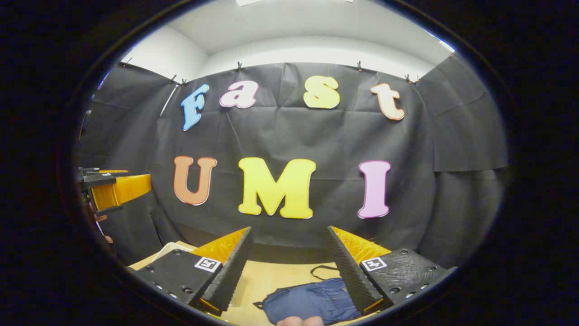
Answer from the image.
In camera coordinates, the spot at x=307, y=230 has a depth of 0.621 metres.
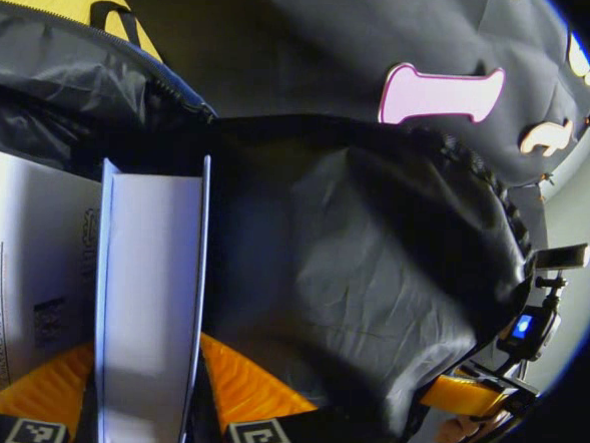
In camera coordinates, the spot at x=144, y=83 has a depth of 0.144 metres.
